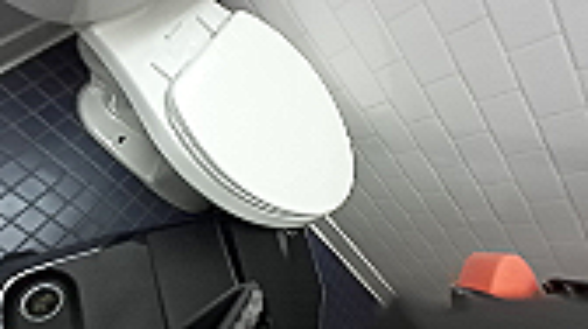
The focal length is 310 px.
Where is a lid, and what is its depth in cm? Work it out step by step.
Location: (264, 113)
Edges: (200, 56), (341, 197)
Size in pixels = sqrt((341 - 200)^2 + (197 - 56)^2) = 199 px
Physical size ≈ 40.9 cm
Distance = focal length * physical size / size in pixels = 310 * 40.9 / 199 = 63.7 cm
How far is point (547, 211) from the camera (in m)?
0.75
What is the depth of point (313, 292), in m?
0.89
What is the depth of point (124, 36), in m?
0.51
